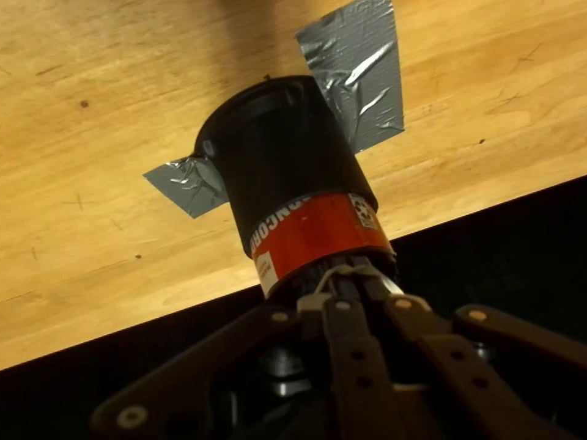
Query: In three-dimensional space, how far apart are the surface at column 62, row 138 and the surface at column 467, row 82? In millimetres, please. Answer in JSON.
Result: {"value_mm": 250}
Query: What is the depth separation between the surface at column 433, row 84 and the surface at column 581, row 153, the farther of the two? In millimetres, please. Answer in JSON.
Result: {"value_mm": 165}
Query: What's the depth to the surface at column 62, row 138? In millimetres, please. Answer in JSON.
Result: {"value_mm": 226}
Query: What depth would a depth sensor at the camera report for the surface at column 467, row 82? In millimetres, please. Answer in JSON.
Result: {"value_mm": 302}
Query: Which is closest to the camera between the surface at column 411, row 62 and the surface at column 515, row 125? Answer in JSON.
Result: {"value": "surface at column 411, row 62"}
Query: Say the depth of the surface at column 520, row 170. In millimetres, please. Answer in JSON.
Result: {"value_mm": 446}
